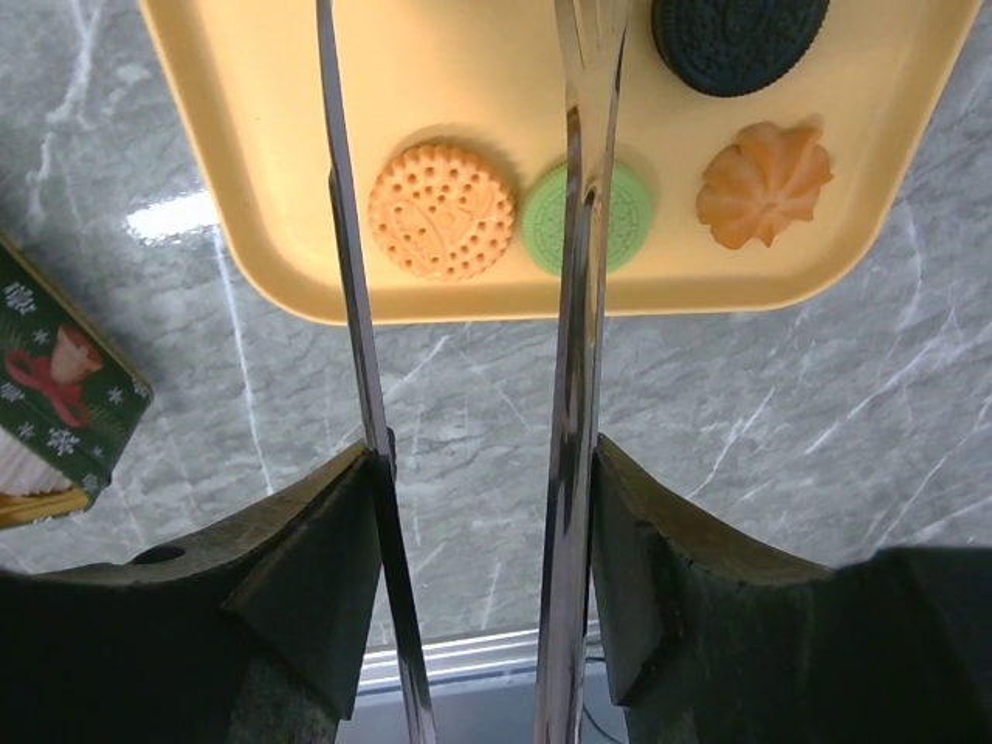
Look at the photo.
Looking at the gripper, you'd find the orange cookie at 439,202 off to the left in this shot.
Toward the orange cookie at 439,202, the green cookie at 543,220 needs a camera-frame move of 3.4 cm left, 0.4 cm up and 0.9 cm back.
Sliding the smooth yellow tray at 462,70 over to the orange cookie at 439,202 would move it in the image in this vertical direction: down.
